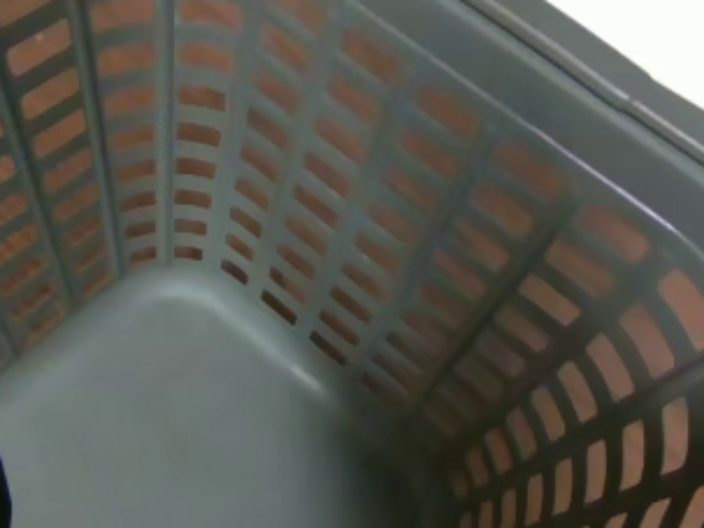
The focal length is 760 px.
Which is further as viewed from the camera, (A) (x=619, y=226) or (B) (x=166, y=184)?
(B) (x=166, y=184)

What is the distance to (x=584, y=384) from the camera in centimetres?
27.1

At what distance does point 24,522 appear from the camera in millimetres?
352

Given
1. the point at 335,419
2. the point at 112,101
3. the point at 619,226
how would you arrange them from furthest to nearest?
the point at 335,419 → the point at 112,101 → the point at 619,226

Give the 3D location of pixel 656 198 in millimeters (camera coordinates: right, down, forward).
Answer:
(82, -18, 201)

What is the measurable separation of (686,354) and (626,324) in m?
0.02

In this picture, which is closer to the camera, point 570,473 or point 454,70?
point 454,70

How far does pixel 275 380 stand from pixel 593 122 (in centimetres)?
25.5

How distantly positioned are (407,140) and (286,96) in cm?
5.7

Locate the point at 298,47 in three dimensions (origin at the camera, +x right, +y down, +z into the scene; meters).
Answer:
(-0.018, -0.074, 0.254)

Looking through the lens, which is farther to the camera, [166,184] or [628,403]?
[166,184]

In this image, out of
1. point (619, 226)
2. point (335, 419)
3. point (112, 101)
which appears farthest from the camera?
point (335, 419)

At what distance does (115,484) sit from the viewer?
36.9 cm

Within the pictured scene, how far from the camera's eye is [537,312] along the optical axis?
26.4 cm

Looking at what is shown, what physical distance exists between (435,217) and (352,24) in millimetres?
75

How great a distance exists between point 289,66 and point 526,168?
93mm

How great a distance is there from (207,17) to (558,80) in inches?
5.58

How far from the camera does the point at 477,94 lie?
0.22 metres

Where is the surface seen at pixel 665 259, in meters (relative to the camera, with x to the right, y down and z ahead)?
(0.088, -0.001, 0.210)

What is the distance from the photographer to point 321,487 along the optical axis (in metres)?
0.39

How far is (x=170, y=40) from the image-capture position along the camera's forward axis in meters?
0.28

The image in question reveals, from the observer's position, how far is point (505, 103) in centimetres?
21.5

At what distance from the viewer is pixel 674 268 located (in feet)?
0.69
